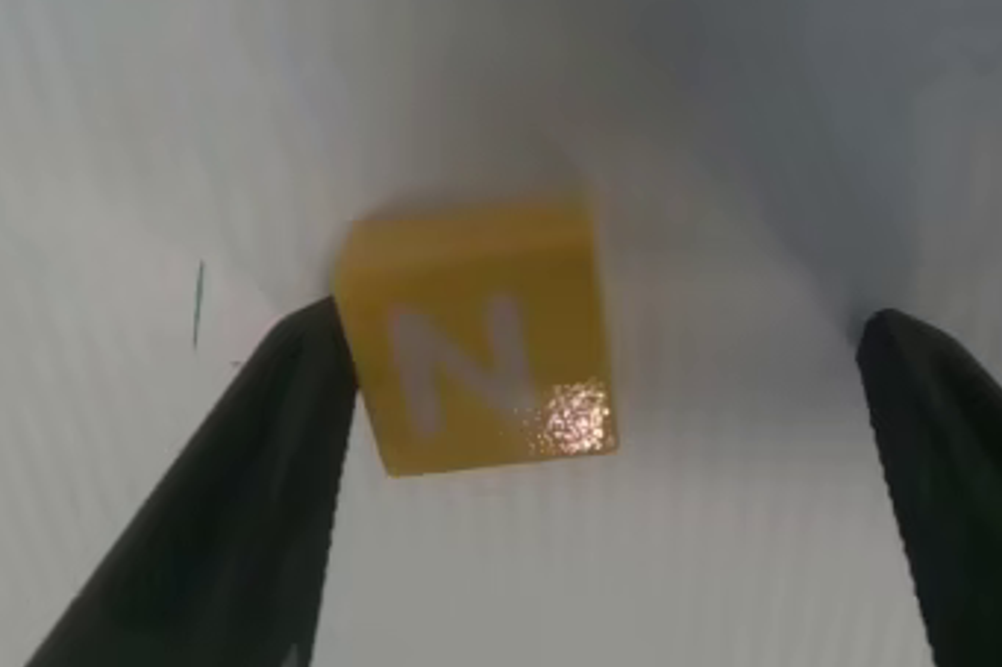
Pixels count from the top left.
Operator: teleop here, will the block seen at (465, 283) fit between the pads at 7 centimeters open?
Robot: Yes.
